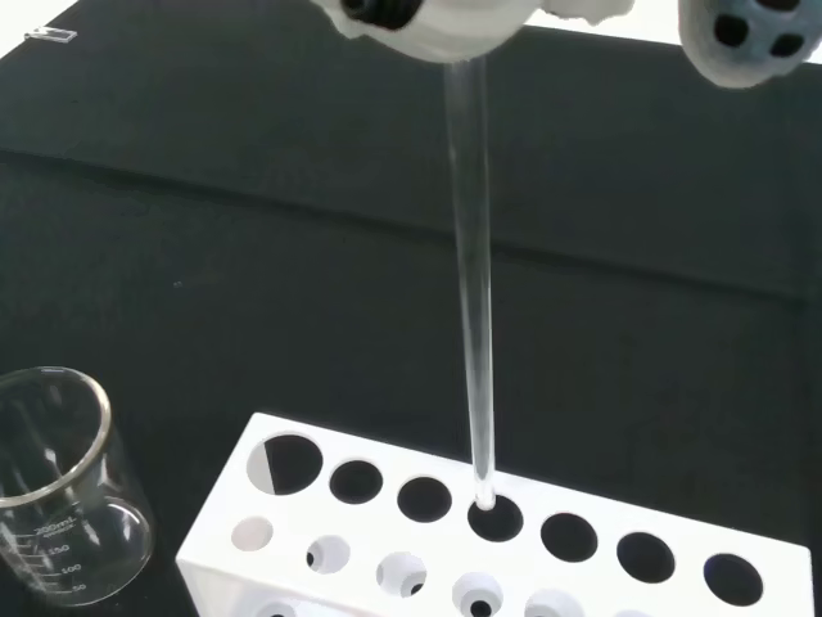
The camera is 36 centimetres above the table.
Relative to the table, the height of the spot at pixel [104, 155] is 0 centimetres.
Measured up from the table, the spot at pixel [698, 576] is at 9 centimetres.
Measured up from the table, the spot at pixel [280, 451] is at 8 centimetres.
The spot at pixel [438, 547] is 9 centimetres above the table.
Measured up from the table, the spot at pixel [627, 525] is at 9 centimetres.
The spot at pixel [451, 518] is 9 centimetres above the table.
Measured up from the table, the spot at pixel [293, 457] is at 8 centimetres.
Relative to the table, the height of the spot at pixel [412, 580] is 7 centimetres.
